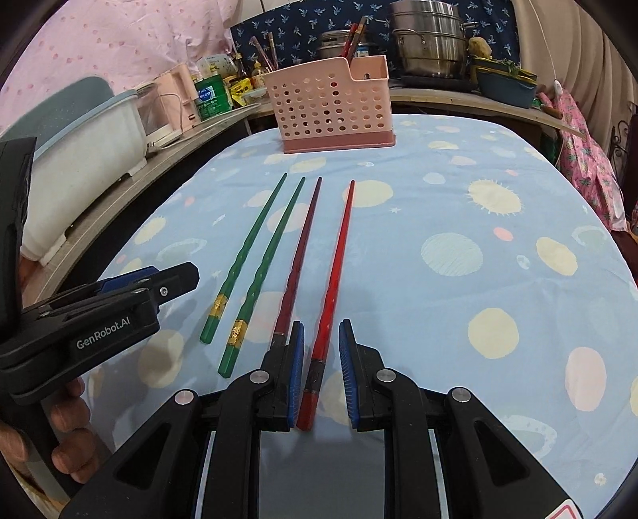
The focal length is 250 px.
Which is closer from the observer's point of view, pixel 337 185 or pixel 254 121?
pixel 337 185

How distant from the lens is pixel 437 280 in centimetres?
15.4

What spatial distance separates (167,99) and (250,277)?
736 mm

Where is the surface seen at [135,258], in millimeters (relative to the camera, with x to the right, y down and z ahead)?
(-248, -13, 264)

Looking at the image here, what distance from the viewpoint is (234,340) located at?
14.9 centimetres

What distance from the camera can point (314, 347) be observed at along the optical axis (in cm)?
13.9

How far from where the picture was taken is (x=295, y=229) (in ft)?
0.733

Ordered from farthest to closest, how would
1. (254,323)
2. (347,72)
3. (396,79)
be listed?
(396,79)
(347,72)
(254,323)

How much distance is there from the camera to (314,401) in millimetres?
115

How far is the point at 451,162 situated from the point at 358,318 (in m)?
0.246

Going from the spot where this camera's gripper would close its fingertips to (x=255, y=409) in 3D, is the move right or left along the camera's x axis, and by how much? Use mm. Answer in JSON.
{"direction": "left", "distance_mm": 21}

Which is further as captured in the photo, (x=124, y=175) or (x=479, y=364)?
(x=124, y=175)

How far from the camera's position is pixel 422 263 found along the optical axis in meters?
0.167

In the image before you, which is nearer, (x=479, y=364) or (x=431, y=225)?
(x=479, y=364)

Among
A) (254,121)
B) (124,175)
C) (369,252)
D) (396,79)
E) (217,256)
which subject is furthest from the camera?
(396,79)

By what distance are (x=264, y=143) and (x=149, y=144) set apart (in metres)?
0.322

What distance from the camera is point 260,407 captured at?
2.63 inches

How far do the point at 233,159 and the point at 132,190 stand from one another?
206 mm

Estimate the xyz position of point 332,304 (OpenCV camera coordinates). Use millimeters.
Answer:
(8, 23, 157)

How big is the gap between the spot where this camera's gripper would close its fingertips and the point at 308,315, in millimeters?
30

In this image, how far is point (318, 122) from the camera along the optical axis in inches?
13.02

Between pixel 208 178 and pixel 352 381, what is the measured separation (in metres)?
0.427

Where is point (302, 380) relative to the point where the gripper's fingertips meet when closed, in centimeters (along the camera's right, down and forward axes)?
(-1.1, 2.5, -0.2)

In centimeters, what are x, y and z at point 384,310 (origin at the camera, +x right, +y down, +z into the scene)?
(4.0, 2.6, 14.8)

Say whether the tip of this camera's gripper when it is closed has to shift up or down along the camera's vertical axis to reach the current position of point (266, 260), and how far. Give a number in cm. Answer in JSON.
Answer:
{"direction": "up", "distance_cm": 4.3}

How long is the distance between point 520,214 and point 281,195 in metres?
0.259

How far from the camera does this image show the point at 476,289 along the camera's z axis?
141 millimetres
